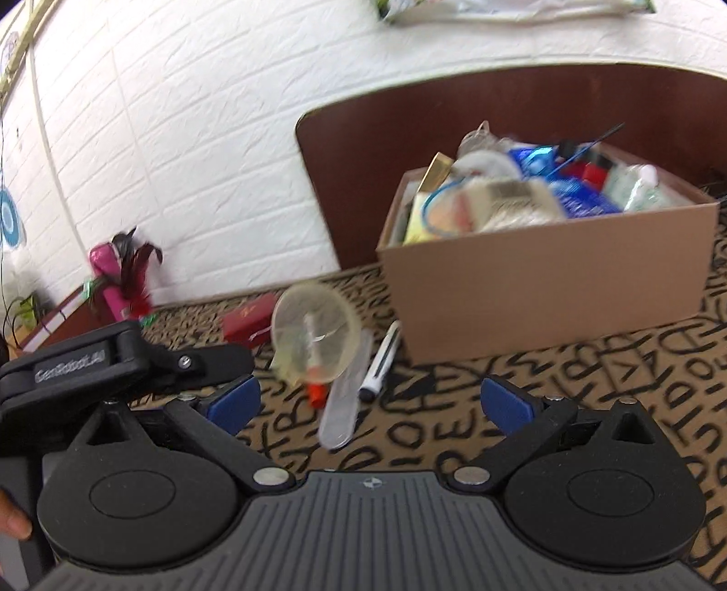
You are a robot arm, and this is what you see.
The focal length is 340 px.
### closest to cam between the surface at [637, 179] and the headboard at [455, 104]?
surface at [637, 179]

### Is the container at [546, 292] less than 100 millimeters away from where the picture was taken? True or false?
false

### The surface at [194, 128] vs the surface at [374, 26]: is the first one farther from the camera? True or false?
true

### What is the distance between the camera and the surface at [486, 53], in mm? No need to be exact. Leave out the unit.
369

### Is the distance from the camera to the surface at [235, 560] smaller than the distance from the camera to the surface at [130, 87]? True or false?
true

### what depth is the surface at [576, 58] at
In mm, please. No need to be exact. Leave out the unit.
339

